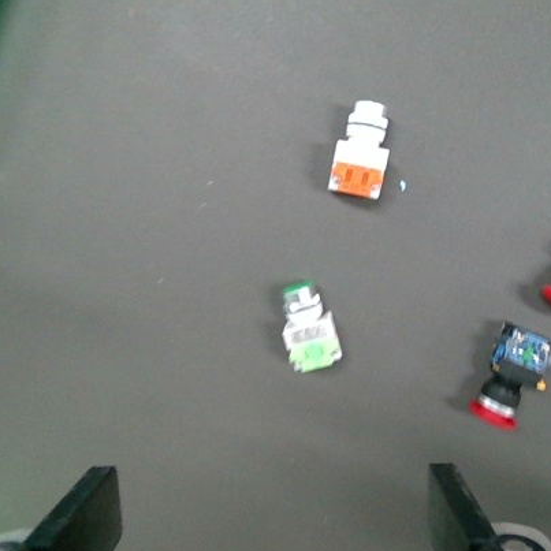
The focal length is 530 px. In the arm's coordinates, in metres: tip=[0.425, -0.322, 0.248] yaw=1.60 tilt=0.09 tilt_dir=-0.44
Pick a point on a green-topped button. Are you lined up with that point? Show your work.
Green-topped button: pixel (308, 334)
Spot straight below the gripper: (308, 330)
Offset right in the image ≈ 0.000 m
Offset up in the image ≈ -0.003 m
Image right, in the arm's axes = (cos(yaw), sin(yaw)) = (cos(1.60), sin(1.60)) = (-0.029, 1.000)
Image up, in the arm's axes = (-sin(yaw), cos(yaw)) = (-1.000, -0.029)
Move = offset right × image right + offset up × image up = 0.000 × (-0.029, 1.000) + (-0.003) × (-1.000, -0.029) = (0.003, 0.000) m
Goal = tip + move = (0.425, -0.322) + (0.003, 0.000) = (0.428, -0.322) m
Distance to move = √(0.003² + 0.000²) = 0.003 m
Lined up (within 0.02 m)? 0.003 < 0.02, so yes
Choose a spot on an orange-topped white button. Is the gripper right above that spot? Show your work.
Orange-topped white button: pixel (360, 157)
Spot straight below the gripper: (308, 330)
Offset right in the image ≈ 0.039 m
Offset up in the image ≈ 0.122 m
Image right, in the arm's axes = (cos(yaw), sin(yaw)) = (cos(1.60), sin(1.60)) = (-0.029, 1.000)
Image up, in the arm's axes = (-sin(yaw), cos(yaw)) = (-1.000, -0.029)
Move = offset right × image right + offset up × image up = 0.039 × (-0.029, 1.000) + 0.122 × (-1.000, -0.029) = (-0.123, 0.035) m
Goal = tip + move = (0.425, -0.322) + (-0.123, 0.035) = (0.302, -0.287) m
Distance to move = √((-0.123)² + 0.035²) = 0.128 m
Lined up (within 0.02 m)? 0.128 ≥ 0.02, so no
